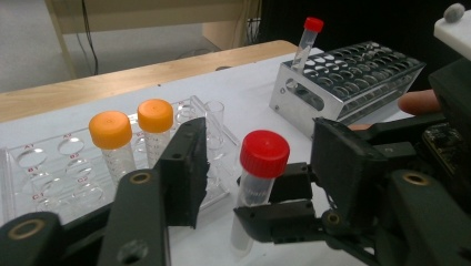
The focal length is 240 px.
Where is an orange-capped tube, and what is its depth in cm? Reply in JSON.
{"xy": [154, 109], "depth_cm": 14.3}
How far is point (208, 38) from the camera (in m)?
2.283
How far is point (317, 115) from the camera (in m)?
0.308
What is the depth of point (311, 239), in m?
0.115
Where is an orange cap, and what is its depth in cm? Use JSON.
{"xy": [110, 130], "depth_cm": 12.7}
